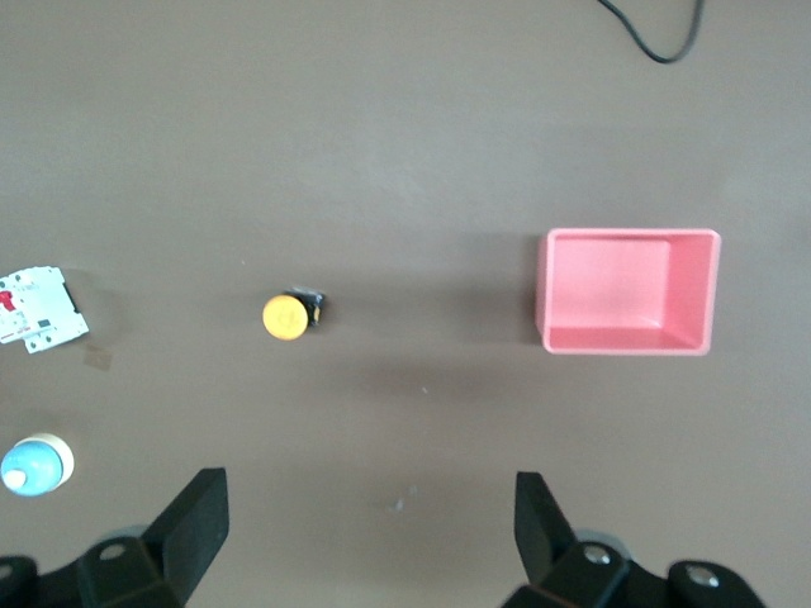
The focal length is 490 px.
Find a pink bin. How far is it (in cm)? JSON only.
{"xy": [621, 291], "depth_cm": 49.1}
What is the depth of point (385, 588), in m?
0.555
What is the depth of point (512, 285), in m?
0.496
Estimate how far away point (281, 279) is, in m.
0.504
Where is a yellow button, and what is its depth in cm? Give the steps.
Pixel: (285, 319)
Edge pixels: (262, 317), (307, 317)
Size in the image = 307 − 262 = 45 px
Real size ≈ 3.9 cm
Depth = focal length × real size / size in the image = 490 × 3.9 / 45 = 42.5 cm
